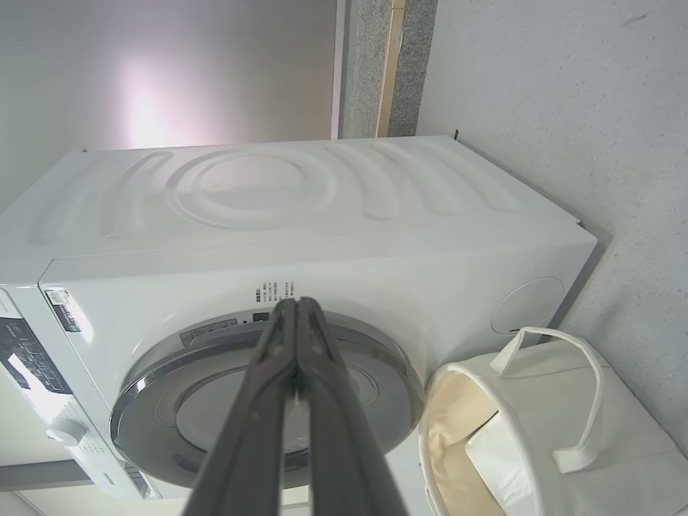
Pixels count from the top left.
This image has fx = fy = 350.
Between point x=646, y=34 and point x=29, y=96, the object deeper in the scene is point x=29, y=96.
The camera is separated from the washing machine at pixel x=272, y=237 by forty-four centimetres.
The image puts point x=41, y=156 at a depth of one hundred five centimetres.
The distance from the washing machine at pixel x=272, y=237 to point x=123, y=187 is thirty centimetres.
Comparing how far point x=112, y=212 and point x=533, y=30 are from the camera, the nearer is point x=112, y=212.
